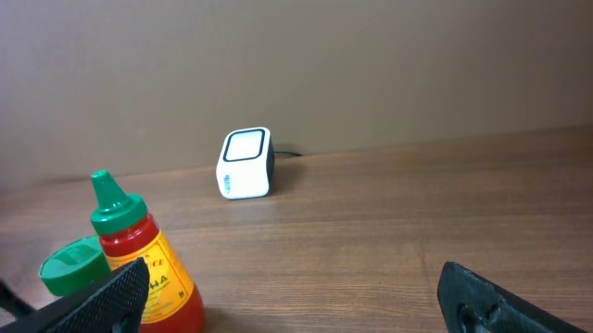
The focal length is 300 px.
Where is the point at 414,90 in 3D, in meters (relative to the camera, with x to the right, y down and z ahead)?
(0.222, -0.139, 0.549)

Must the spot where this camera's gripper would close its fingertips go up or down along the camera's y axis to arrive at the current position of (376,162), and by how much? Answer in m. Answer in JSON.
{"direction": "up", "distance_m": 0.041}

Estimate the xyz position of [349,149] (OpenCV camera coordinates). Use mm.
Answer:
(116, -34, 622)

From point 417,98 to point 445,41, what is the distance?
0.104 m

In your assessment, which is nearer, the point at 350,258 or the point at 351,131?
the point at 350,258

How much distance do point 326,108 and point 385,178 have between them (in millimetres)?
182

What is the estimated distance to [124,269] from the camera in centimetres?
8.3

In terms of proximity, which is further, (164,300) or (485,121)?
(485,121)

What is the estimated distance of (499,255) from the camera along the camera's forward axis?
0.317m

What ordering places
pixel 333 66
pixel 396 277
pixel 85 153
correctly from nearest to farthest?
pixel 396 277 → pixel 333 66 → pixel 85 153

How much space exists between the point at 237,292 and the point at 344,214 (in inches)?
7.13

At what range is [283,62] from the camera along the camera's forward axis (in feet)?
1.830

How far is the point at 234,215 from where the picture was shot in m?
0.482

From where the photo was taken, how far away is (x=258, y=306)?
0.316m

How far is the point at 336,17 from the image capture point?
51.0 cm

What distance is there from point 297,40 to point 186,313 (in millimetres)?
459

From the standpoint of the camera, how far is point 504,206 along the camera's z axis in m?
0.385

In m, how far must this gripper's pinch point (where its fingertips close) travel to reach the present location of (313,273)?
0.264

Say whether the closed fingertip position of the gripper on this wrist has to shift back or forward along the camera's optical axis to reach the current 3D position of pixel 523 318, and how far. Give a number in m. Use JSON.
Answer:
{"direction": "back", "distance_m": 0.034}

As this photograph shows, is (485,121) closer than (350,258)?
No

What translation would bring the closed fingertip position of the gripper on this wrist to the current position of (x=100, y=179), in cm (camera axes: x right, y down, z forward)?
(-14.2, -2.4, 12.5)

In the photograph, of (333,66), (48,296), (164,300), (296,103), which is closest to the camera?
(164,300)

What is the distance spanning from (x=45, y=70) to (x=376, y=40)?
0.679 meters

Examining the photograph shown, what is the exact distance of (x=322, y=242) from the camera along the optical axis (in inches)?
15.24

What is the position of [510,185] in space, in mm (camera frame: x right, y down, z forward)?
(307, 28, 422)

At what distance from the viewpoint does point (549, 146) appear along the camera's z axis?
1.622 ft

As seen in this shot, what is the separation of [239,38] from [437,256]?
1.561 ft
